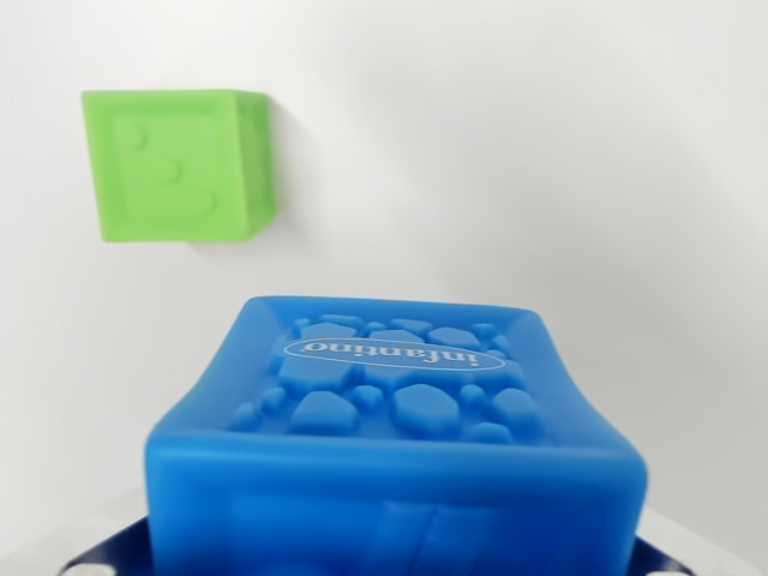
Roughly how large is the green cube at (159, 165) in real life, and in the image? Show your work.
True span ~ 6.8 cm
Edge pixels: (92, 167), (270, 164)
Span in the image = sqrt((270 - 92)**2 + (167 - 164)**2) = 178 px
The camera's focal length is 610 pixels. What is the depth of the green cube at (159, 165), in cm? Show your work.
Depth = focal length * true span / span in the image = 610 * 6.8 / 178 = 23.3 cm
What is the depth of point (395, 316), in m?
0.106
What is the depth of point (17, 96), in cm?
26.1
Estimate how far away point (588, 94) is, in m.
0.262
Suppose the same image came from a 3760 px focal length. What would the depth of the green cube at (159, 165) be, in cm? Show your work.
Depth = focal length * true span / span in the image = 3760 * 6.8 / 178 = 143.6 cm
